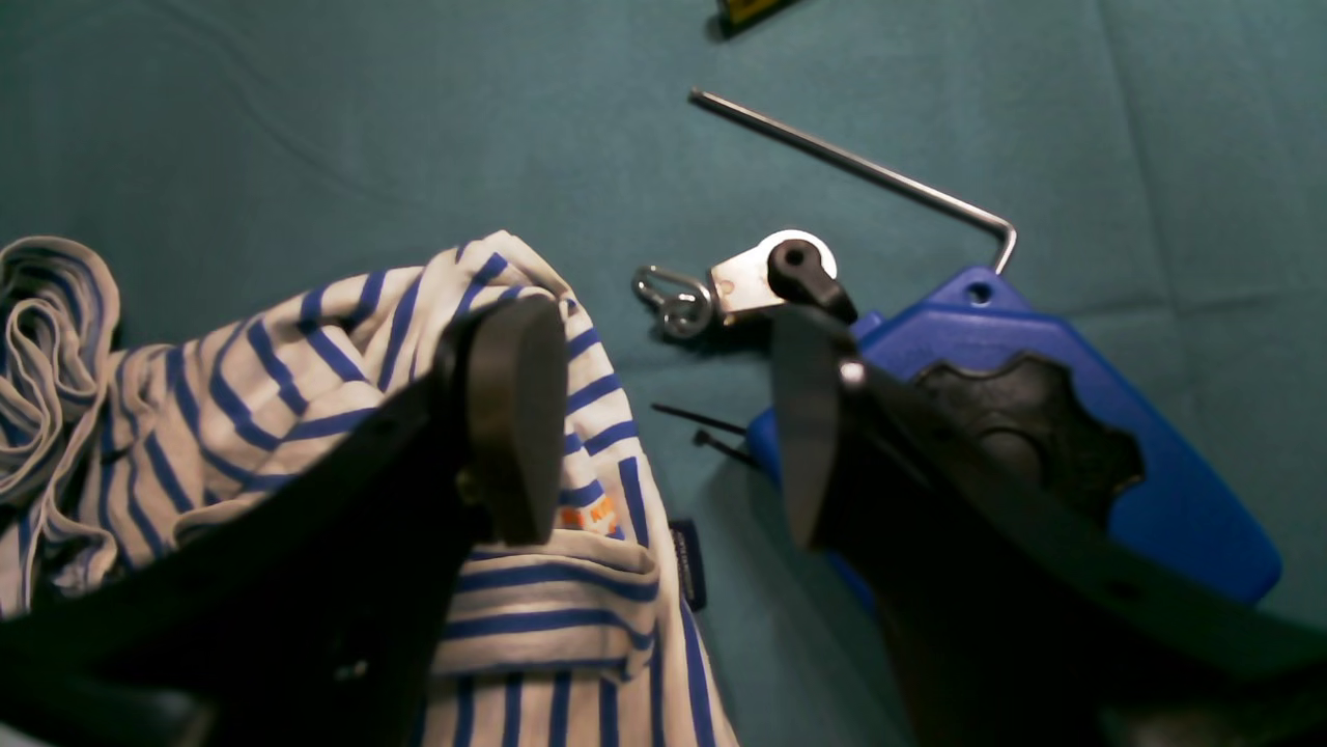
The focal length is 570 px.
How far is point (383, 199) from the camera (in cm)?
24.3
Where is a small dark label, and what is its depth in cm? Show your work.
Position in the image: (686, 561)
Edge pixels: (681, 519), (700, 609)
Size in pixels = sqrt((700 - 681)^2 + (609 - 519)^2) = 92 px
True size: about 3.2 cm
Distance = focal length * true size / size in pixels = 570 * 3.2 / 92 = 19.8 cm
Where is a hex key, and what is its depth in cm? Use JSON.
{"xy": [885, 176], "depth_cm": 22.0}
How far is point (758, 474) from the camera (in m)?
0.21
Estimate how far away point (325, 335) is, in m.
0.19
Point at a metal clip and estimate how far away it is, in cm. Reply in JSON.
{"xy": [726, 286], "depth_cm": 20.2}
